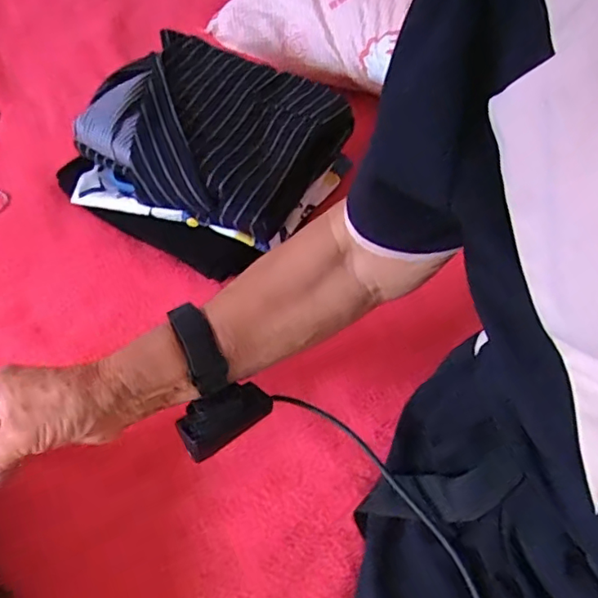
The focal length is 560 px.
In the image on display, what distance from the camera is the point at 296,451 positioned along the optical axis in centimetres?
50.6

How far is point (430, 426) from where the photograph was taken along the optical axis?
0.425 metres

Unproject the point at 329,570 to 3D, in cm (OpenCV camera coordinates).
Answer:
(2.5, 22.2, 45.6)

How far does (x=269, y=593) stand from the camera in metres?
0.444

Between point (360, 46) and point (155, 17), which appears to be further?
point (155, 17)

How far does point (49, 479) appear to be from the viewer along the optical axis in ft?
1.503

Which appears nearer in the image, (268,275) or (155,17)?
(268,275)

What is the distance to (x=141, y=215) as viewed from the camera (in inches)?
25.24

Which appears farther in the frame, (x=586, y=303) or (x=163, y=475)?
(x=163, y=475)

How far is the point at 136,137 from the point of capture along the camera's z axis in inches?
23.26

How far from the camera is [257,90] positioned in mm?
648

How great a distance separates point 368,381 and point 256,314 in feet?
0.649

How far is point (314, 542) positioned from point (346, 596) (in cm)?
4.8

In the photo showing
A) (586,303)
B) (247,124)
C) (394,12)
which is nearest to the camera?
(586,303)

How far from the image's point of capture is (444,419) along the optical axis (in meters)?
0.419

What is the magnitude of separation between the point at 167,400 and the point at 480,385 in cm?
22.6

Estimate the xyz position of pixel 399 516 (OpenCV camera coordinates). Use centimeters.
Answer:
(7.5, 16.4, 42.1)

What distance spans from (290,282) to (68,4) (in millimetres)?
1115

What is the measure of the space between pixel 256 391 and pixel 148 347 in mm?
95

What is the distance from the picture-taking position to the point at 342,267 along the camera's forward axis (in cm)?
40.8

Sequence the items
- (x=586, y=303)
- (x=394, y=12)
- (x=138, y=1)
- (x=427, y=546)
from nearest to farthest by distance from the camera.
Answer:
(x=586, y=303), (x=427, y=546), (x=394, y=12), (x=138, y=1)

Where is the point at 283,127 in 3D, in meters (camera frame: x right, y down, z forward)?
(-0.018, -0.190, 0.617)

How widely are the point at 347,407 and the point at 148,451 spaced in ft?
0.620
